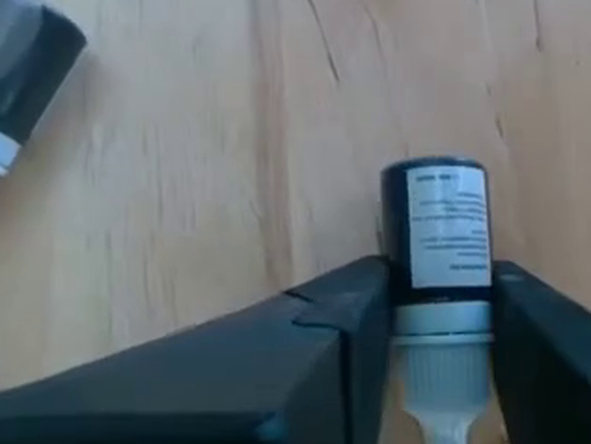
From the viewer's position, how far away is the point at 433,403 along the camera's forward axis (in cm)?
9.4

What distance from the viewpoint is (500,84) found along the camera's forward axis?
0.368 feet

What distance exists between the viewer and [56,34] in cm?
11.1

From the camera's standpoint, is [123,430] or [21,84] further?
[21,84]

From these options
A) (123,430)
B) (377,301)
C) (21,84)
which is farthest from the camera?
(21,84)

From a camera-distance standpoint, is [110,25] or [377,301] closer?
[377,301]

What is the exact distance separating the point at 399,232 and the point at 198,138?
0.140ft

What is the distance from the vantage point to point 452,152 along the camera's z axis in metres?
0.110

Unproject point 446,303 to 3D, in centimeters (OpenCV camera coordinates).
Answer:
(2.4, 1.3, 9.3)

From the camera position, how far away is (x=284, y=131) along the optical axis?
114mm

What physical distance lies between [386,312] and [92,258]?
53 mm

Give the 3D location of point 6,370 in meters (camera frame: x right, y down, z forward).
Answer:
(-0.047, 0.024, 0.110)

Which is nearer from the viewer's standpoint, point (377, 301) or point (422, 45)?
point (377, 301)

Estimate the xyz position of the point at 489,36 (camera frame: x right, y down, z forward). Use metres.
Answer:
(0.039, -0.037, 0.114)

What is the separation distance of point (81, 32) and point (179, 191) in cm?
3.5

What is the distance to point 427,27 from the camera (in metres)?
0.116

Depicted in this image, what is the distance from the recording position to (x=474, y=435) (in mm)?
101

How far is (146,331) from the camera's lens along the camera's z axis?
10.9 cm

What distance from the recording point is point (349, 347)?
71 millimetres

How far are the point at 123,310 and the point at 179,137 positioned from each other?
0.106 ft

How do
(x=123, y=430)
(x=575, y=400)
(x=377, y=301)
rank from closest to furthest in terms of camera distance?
(x=123, y=430) < (x=575, y=400) < (x=377, y=301)

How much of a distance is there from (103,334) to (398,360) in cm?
5.0

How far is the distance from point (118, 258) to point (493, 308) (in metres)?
0.065
